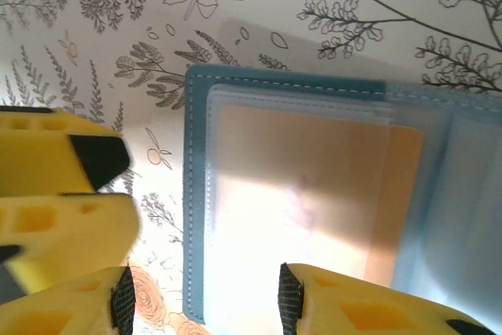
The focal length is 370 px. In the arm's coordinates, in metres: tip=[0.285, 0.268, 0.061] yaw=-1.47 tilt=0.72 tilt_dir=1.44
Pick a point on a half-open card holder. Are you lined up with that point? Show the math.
Half-open card holder: pixel (366, 179)
Going straight down, the gripper lands at: (270, 232)
Offset right in the image: about 0.025 m
Offset up in the image: about 0.023 m
Image right, in the arm's axes = (cos(yaw), sin(yaw)) = (cos(-1.47), sin(-1.47)) = (0.101, -0.995)
Image up, in the arm's axes = (-sin(yaw), cos(yaw)) = (0.995, 0.101)
Move = offset right * image right + offset up * image up = 0.025 * (0.101, -0.995) + 0.023 * (0.995, 0.101) = (0.025, -0.023) m
Goal = tip + move = (0.285, 0.268) + (0.025, -0.023) = (0.310, 0.245) m
Length of the move = sqrt(0.025^2 + (-0.023)^2) = 0.034 m
Lined up (within 0.02 m)? 0.034 >= 0.02, so no
